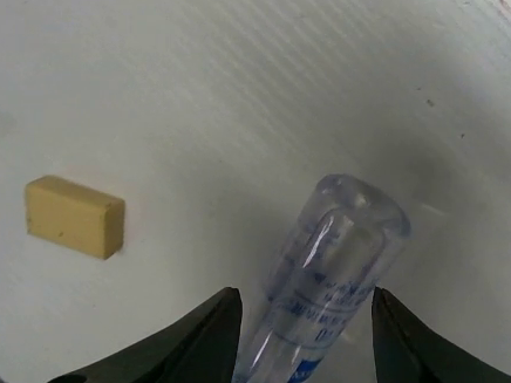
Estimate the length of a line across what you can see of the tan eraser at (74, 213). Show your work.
Actual span ≈ 2.4 cm
Edges: (64, 245), (84, 186)
Apparent span = sqrt((84 - 64)^2 + (245 - 186)^2) = 62 px
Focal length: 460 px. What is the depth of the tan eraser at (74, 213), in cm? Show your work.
Depth = focal length * actual span / apparent span = 460 * 2.4 / 62 = 17.8 cm
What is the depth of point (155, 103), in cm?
15.3
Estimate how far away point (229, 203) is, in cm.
16.4
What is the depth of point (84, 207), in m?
0.164
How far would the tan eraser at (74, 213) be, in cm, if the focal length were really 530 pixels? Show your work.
Depth = focal length * actual span / apparent span = 530 * 2.4 / 62 = 20.5 cm
